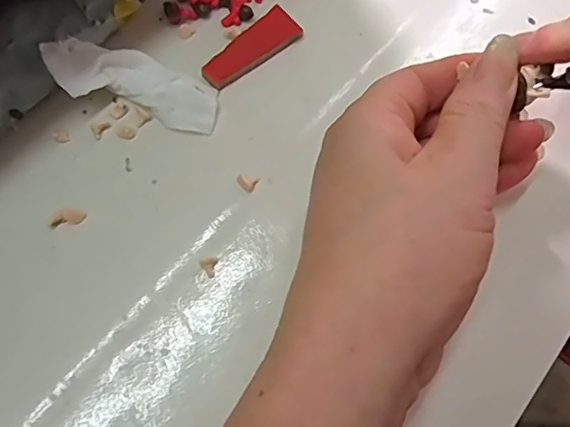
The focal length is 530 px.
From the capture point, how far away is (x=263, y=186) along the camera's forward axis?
225mm

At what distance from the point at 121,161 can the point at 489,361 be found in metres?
0.166

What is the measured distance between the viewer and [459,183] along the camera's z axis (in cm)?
15.3

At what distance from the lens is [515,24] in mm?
263

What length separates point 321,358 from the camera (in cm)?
13.2

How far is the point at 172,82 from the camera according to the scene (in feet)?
0.756

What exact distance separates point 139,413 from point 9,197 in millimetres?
100

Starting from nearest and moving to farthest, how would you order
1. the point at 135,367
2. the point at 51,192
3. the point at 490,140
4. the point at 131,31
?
the point at 490,140 < the point at 135,367 < the point at 51,192 < the point at 131,31

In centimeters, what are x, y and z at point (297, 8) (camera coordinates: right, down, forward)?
(0.6, -9.9, 25.8)

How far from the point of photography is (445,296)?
5.52 inches

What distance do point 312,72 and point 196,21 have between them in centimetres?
6.0

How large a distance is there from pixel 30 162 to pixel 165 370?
102 millimetres

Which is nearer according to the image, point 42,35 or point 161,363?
point 161,363

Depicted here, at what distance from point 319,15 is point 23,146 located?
14.6 cm

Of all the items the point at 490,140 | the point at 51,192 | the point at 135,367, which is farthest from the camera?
the point at 51,192

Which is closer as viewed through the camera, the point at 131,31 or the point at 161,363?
the point at 161,363

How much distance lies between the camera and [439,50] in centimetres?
25.3

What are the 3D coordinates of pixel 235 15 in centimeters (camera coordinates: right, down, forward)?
(-2.3, -9.2, 24.9)

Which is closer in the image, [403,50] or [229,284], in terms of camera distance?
[229,284]

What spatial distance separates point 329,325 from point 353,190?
0.134ft

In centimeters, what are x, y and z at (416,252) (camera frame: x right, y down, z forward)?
(3.5, 1.0, 14.1)

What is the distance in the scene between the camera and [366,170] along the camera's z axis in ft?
0.514

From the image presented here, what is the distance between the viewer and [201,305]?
0.672 ft
